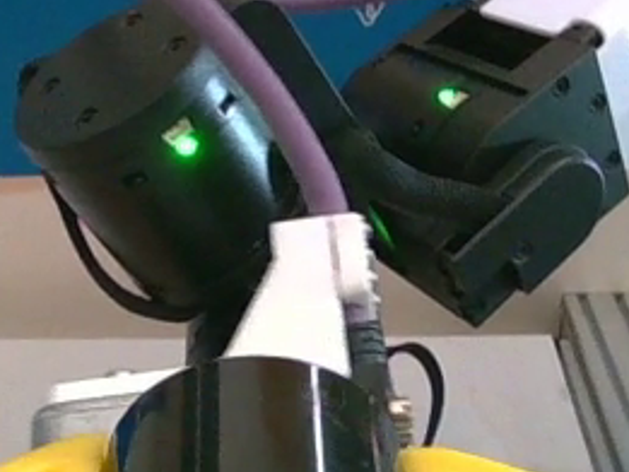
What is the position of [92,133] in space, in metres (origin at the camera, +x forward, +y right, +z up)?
(0.206, -0.049, 0.023)

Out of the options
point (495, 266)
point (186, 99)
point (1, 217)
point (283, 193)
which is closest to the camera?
point (186, 99)

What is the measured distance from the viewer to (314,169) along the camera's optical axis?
216mm

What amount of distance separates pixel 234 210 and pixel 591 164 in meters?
0.103

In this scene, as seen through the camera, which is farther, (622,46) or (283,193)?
(622,46)

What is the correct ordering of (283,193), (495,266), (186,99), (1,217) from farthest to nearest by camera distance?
(1,217)
(495,266)
(283,193)
(186,99)

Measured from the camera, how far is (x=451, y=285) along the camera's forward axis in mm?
261

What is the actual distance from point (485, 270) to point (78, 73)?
11.8 cm

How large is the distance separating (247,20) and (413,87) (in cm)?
8.2

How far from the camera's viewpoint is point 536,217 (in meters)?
0.259

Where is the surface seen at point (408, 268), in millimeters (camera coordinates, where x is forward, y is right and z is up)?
(270, 26, -9)

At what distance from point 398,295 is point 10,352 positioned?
0.332 meters

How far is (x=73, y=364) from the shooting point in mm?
777

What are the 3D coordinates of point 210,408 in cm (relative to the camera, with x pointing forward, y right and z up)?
(8.1, -0.9, -1.4)

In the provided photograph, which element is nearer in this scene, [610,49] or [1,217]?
[610,49]

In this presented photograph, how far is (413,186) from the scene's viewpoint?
250mm

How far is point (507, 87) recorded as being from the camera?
10.71 inches

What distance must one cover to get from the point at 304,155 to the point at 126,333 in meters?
0.681

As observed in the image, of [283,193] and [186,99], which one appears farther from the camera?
[283,193]

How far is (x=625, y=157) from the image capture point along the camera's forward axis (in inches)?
11.57

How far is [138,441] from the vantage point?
0.083 m

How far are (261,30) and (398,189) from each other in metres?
0.057

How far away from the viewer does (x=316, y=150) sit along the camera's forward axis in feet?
0.709
